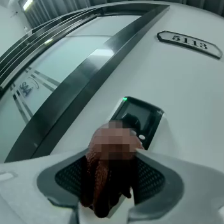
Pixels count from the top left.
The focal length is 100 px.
How far back from the lens is the room number plate at 189,43?
A: 127mm
B: 249mm
C: 65mm
D: 489mm
B

How far back from the lens is pixel 78,107?
A: 405mm
B: 197mm
B

How far back from the lens is pixel 117,96?
A: 213mm
B: 58mm
C: 111mm
D: 410mm
A

How far back from the lens is pixel 29,157?
A: 73mm
B: 282mm
C: 143mm
C

